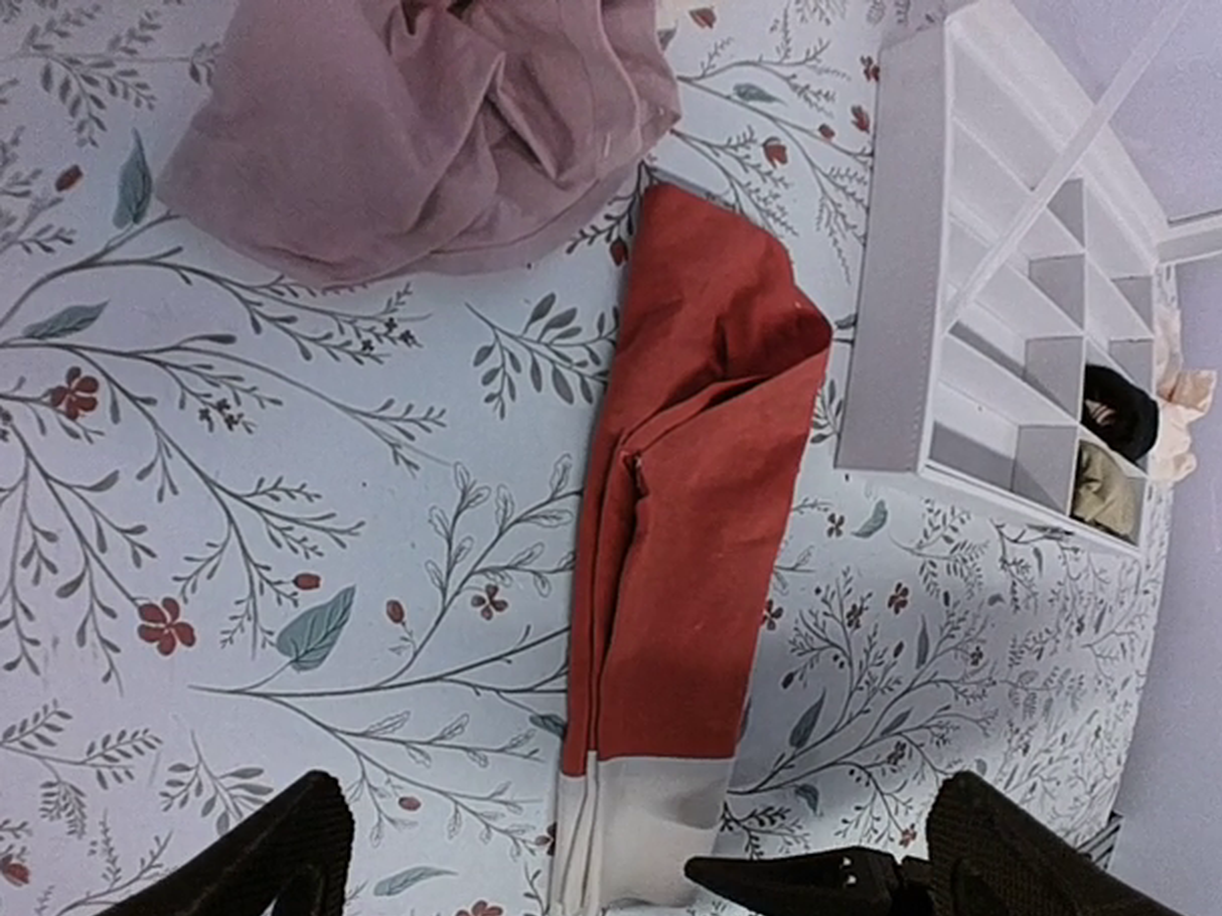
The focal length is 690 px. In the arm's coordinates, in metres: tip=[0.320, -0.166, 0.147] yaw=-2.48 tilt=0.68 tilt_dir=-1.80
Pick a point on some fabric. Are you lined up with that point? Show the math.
Fabric: pixel (721, 343)
Where the gripper would land if it went straight down: (411, 617)
Gap right in the image ≈ 0.116 m
Gap up in the image ≈ 0.095 m
Image right, in the arm's axes = (cos(yaw), sin(yaw)) = (cos(-2.48), sin(-2.48)) = (-0.789, -0.614)
Image up, in the arm's axes = (-sin(yaw), cos(yaw)) = (0.614, -0.789)
Move = gap right × image right + gap up × image up = 0.116 × (-0.789, -0.614) + 0.095 × (0.614, -0.789) = (-0.033, -0.146) m
New position = tip + move = (0.320, -0.166) + (-0.033, -0.146) = (0.287, -0.312) m
Length of the move = √((-0.033)² + (-0.146)²) = 0.150 m
Lined up (within 0.02 m)? 0.150 ≥ 0.02, so no
